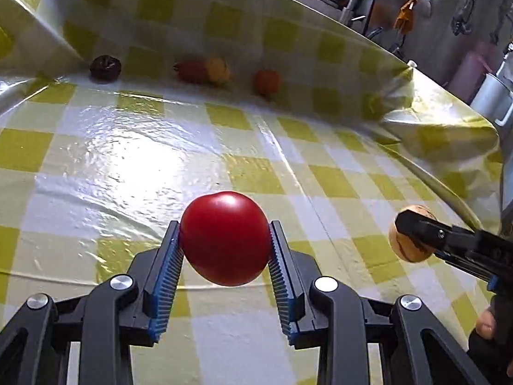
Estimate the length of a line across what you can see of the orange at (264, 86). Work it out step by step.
True span: about 4.9 cm
Edge pixels: (262, 97), (270, 69)
Span in the image = sqrt((270 - 262)^2 + (97 - 69)^2) = 29 px
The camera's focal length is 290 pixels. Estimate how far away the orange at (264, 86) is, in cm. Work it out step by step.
Depth = focal length * true span / span in the image = 290 * 4.9 / 29 = 49.0 cm
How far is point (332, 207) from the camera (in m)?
0.29
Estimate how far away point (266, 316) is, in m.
0.17
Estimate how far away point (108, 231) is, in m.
0.18
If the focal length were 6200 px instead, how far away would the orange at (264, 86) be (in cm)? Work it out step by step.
Depth = focal length * true span / span in the image = 6200 * 4.9 / 29 = 1047.6 cm
